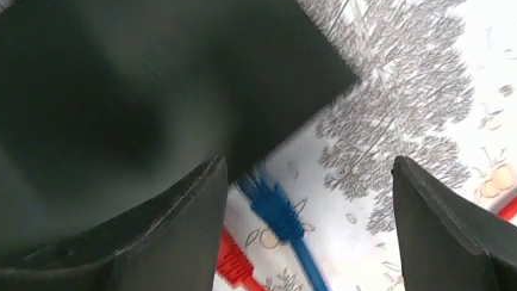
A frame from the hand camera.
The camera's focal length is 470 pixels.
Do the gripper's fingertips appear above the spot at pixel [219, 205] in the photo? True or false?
True.
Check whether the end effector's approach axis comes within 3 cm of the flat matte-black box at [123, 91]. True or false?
false
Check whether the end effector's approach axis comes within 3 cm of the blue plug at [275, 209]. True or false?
false
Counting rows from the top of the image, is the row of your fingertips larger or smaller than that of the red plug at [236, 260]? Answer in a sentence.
The row number is smaller for the fingertips.
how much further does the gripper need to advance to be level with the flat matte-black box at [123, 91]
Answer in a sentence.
For the fingertips to be even with the flat matte-black box at [123, 91], the arm must advance 2.8 cm.
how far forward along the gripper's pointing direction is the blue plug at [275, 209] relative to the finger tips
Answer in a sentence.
The along-axis distance from the fingertips to the blue plug at [275, 209] works out to 1.2 cm.
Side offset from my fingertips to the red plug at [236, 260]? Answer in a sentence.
Seen from the wrist camera, the red plug at [236, 260] is offset from the fingertips by 3.1 cm left.
